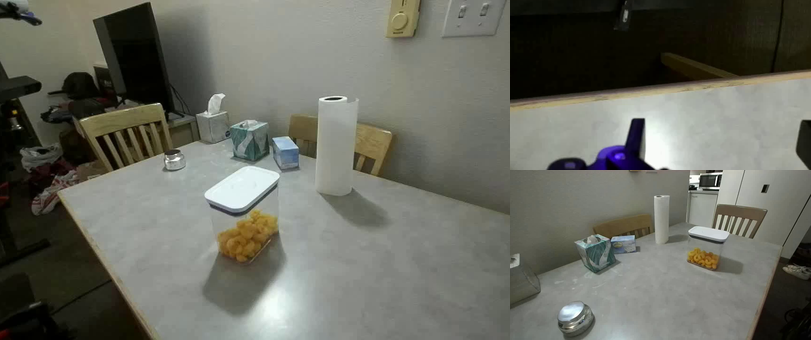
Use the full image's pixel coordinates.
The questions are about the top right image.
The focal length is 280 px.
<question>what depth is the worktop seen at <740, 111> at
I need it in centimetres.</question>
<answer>55.2</answer>
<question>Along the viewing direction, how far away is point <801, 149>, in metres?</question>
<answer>0.153</answer>
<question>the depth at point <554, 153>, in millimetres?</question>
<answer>481</answer>
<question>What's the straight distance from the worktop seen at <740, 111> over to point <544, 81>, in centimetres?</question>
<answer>93.8</answer>
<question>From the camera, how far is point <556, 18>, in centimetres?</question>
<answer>119.2</answer>
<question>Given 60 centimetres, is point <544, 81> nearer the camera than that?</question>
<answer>No</answer>
